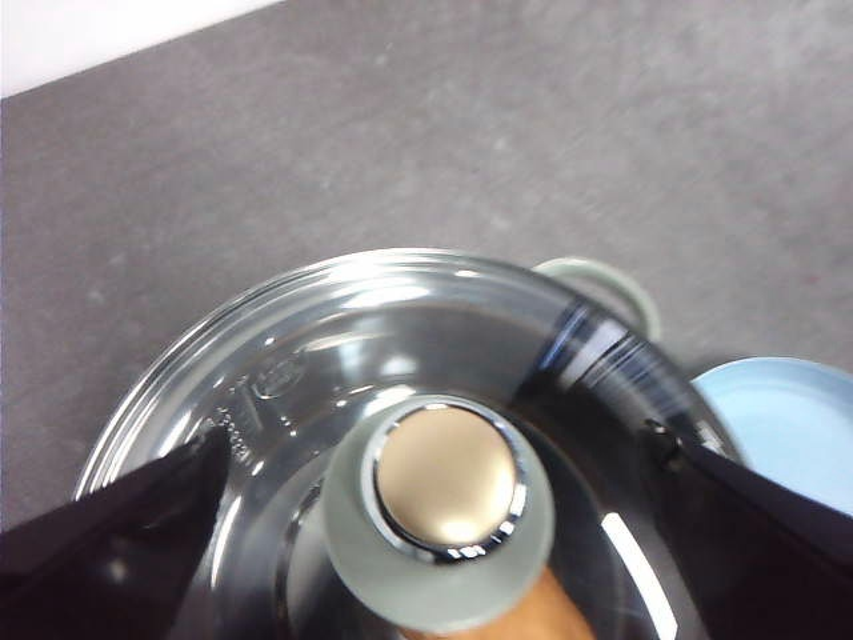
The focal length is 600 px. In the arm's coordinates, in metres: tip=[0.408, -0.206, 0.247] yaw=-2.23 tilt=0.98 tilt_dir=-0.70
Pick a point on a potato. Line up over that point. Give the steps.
Potato: pixel (533, 620)
Where the gripper would land: (429, 504)
Error right in the image ≈ 0.044 m
Error up in the image ≈ -0.013 m
Image right, in the arm's axes = (cos(yaw), sin(yaw)) = (cos(-2.23), sin(-2.23)) = (-0.612, -0.790)
Image up, in the arm's axes = (-sin(yaw), cos(yaw)) = (0.790, -0.612)
Move = error right × image right + error up × image up = 0.044 × (-0.612, -0.790) + (-0.013) × (0.790, -0.612) = (-0.037, -0.027) m
Target = tip + move = (0.408, -0.206) + (-0.037, -0.027) = (0.371, -0.233) m
Distance to move = √((-0.037)² + (-0.027)²) = 0.046 m
Lined up already (within 0.02 m)? 0.046 ≥ 0.02, so no
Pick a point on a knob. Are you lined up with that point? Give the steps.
Knob: pixel (447, 512)
Where the gripper would land: (429, 504)
Error right in the image ≈ 0.004 m
Error up in the image ≈ -0.002 m
Image right, in the arm's axes = (cos(yaw), sin(yaw)) = (cos(-2.23), sin(-2.23)) = (-0.612, -0.790)
Image up, in the arm's axes = (-sin(yaw), cos(yaw)) = (0.790, -0.612)
Move = error right × image right + error up × image up = 0.004 × (-0.612, -0.790) + (-0.002) × (0.790, -0.612) = (-0.004, -0.002) m
Target = tip + move = (0.408, -0.206) + (-0.004, -0.002) = (0.404, -0.208) m
Distance to move = √((-0.004)² + (-0.002)²) = 0.004 m
Lined up (within 0.02 m)? 0.004 < 0.02, so yes
